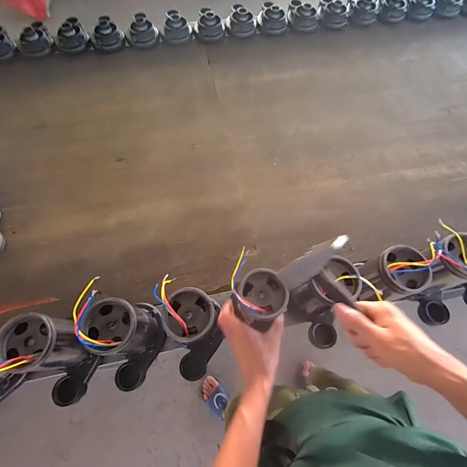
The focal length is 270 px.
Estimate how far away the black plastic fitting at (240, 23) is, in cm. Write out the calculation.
Edge pixels: (240, 4), (240, 38)
Physical size ≈ 13.5 cm
Size in the image = 38 − 4 = 34 px
Distance from the camera = focal length × physical size / size in the image = 270 × 13.5 / 34 = 107.2 cm
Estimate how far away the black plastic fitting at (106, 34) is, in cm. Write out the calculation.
Edge pixels: (108, 16), (108, 52)
Physical size ≈ 13.6 cm
Size in the image = 52 − 16 = 36 px
Distance from the camera = focal length × physical size / size in the image = 270 × 13.6 / 36 = 102.0 cm
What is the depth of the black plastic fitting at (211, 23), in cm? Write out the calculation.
Edge pixels: (209, 7), (209, 43)
Physical size ≈ 13.5 cm
Size in the image = 43 − 7 = 36 px
Distance from the camera = focal length × physical size / size in the image = 270 × 13.5 / 36 = 101.2 cm
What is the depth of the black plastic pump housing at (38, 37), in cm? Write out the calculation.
Edge pixels: (36, 21), (36, 57)
Physical size ≈ 12.8 cm
Size in the image = 57 − 21 = 36 px
Distance from the camera = focal length × physical size / size in the image = 270 × 12.8 / 36 = 96.0 cm
